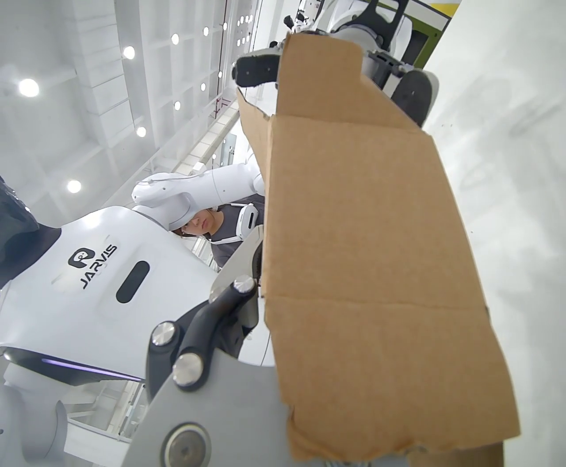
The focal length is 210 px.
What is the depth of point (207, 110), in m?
6.486
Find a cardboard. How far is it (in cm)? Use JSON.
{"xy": [390, 357], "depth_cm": 5.2}
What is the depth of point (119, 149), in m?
4.376
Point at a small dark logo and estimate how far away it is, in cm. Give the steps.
Position in the image: (83, 253)
Edges: (74, 267), (88, 249)
Size in pixels = √((88 − 74)² + (267 − 249)²) = 23 px
Actual size ≈ 3.0 cm
Distance = focal length × actual size / size in pixels = 210 × 3.0 / 23 = 27.4 cm
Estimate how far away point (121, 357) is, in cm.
28.8
